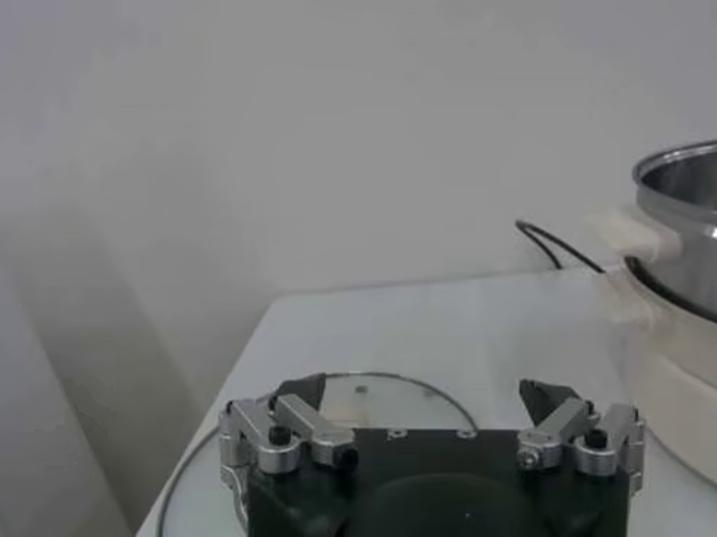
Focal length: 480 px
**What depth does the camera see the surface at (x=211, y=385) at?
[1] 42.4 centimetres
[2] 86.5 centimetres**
[2] 86.5 centimetres

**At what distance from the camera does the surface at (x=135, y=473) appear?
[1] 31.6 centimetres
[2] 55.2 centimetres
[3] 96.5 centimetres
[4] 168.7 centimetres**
[3] 96.5 centimetres

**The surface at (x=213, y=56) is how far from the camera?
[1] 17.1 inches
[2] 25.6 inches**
[2] 25.6 inches

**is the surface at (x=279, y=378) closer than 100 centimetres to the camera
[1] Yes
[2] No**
[1] Yes

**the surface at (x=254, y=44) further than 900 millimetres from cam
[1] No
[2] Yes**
[1] No

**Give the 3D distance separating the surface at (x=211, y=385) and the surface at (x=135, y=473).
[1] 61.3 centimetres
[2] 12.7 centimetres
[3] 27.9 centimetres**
[3] 27.9 centimetres

